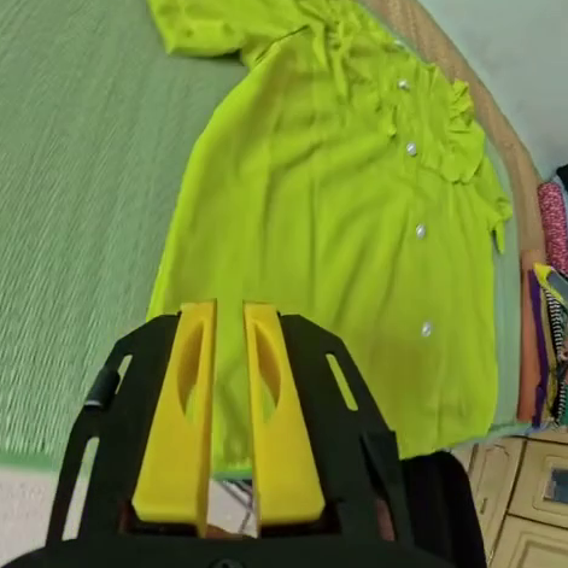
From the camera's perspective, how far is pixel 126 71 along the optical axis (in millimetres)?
238

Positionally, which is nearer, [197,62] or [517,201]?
[197,62]

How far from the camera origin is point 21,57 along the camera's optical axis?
183 millimetres

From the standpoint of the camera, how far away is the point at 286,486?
2.51 inches

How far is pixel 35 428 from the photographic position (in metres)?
0.177

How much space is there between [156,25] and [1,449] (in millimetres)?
384

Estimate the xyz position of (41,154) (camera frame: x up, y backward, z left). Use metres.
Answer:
(0.097, -0.192, 0.166)

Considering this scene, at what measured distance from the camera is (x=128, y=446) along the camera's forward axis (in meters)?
0.066

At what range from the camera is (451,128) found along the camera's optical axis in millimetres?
687

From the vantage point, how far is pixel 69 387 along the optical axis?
196 mm

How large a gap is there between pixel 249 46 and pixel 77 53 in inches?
7.21

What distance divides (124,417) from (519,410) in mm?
1145

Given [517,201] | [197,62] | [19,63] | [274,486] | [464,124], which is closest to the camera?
[274,486]

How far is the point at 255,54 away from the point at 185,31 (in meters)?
0.083

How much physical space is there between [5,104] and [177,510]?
11.11 inches

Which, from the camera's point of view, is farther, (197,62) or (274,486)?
(197,62)

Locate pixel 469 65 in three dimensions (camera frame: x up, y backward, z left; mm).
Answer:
(754, -968, -665)

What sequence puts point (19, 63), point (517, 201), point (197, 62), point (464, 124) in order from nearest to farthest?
point (19, 63)
point (197, 62)
point (464, 124)
point (517, 201)

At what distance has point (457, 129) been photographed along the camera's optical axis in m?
0.698

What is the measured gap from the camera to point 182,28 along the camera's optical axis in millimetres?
273

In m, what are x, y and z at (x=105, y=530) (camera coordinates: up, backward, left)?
(-0.047, -0.048, 0.033)
